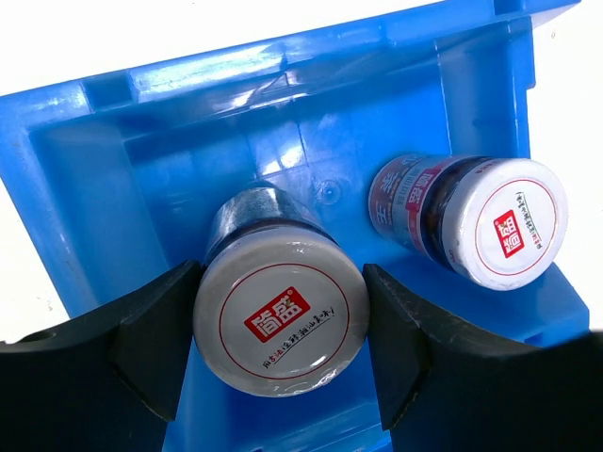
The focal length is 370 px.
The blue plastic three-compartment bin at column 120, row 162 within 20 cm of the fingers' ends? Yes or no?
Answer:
yes
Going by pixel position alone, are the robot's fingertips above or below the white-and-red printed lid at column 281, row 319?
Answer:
above
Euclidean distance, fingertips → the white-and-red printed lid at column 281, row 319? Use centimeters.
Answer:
3.1 cm
